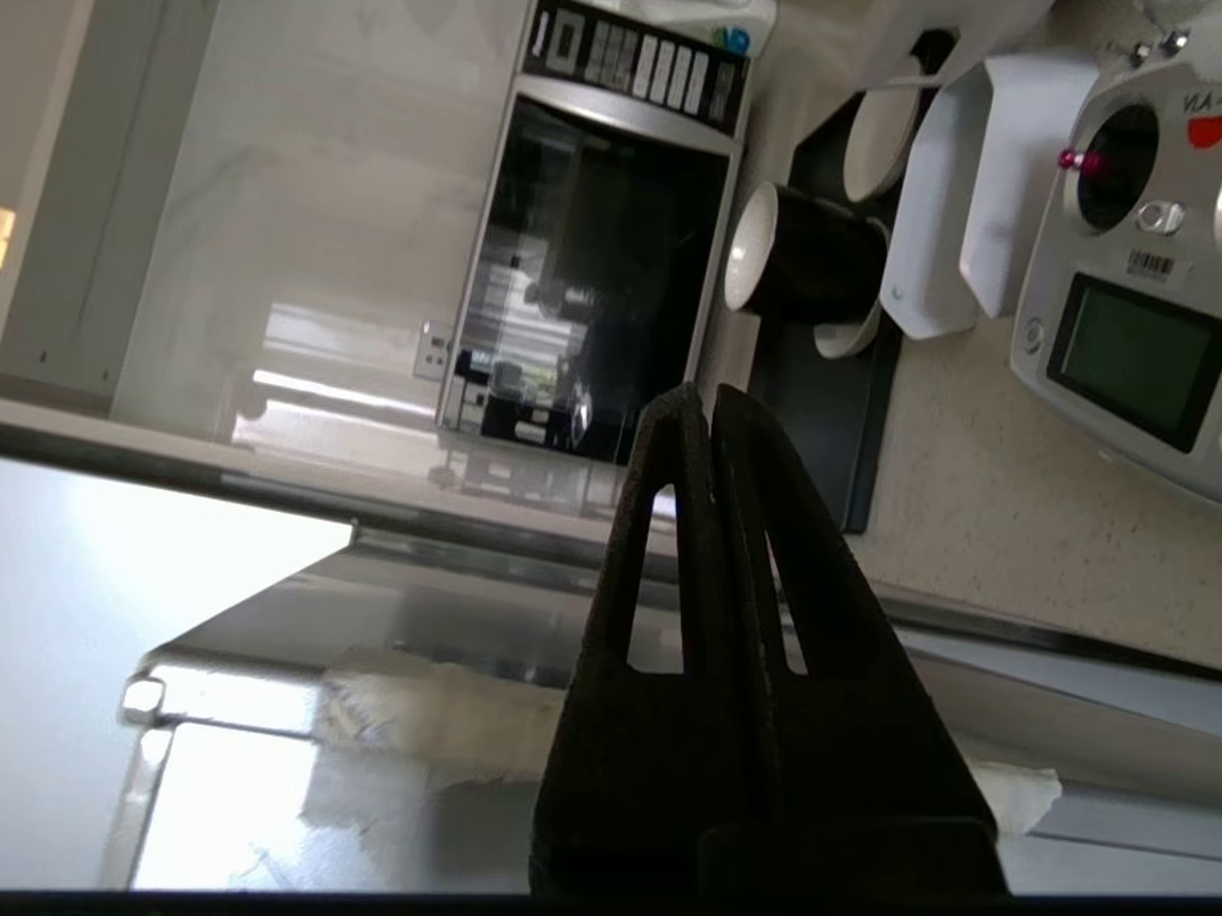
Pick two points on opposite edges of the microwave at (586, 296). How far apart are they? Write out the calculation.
True size: about 50.7 cm
Edge pixels: (551, 448), (650, 27)
Size in pixels = sqrt((650 - 551)^2 + (448 - 27)^2) = 432 px
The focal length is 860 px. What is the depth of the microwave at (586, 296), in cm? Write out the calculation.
Depth = focal length * true size / size in pixels = 860 * 50.7 / 432 = 100.9 cm
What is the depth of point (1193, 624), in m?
0.337
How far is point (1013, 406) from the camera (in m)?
0.477
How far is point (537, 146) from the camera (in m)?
0.978
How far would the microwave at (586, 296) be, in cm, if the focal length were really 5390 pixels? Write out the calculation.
Depth = focal length * true size / size in pixels = 5390 * 50.7 / 432 = 632.6 cm
